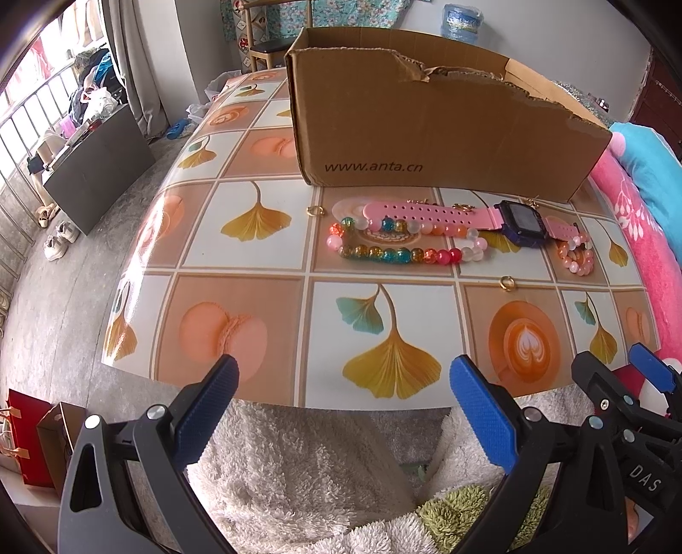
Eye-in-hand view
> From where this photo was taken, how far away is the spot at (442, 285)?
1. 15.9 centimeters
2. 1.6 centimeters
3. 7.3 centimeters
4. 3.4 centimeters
1. 15.9 centimeters
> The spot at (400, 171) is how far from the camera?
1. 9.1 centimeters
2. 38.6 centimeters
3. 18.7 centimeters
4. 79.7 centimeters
3. 18.7 centimeters
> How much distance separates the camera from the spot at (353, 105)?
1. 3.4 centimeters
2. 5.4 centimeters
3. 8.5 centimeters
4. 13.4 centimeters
4. 13.4 centimeters
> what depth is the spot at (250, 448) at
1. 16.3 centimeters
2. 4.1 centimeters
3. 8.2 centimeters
1. 16.3 centimeters
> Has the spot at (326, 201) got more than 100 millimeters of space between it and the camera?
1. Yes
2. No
1. Yes
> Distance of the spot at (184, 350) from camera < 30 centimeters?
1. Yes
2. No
1. Yes
